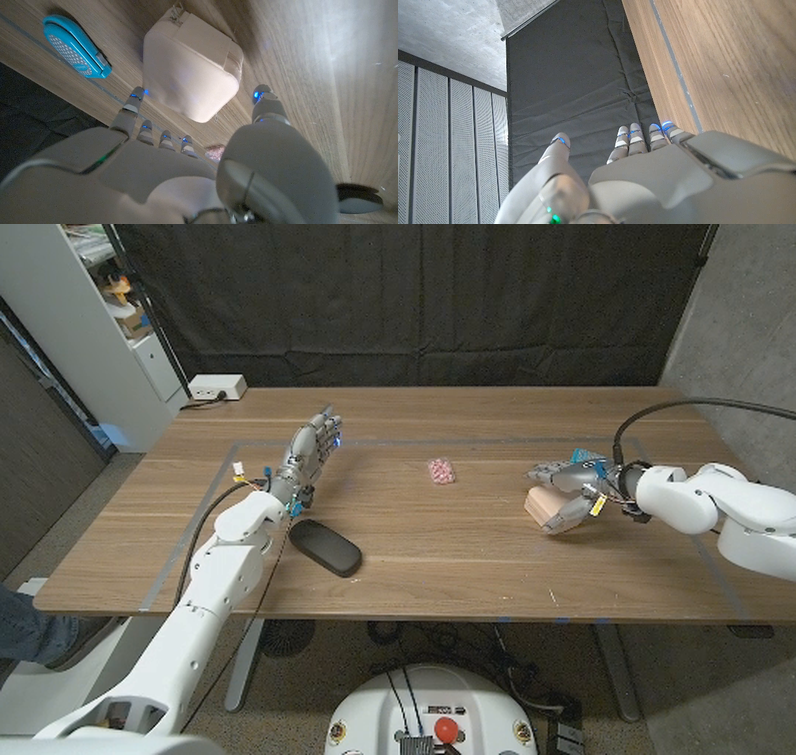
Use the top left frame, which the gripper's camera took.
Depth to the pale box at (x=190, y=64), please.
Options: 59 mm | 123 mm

123 mm

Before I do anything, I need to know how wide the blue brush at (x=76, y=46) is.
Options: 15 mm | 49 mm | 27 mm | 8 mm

49 mm

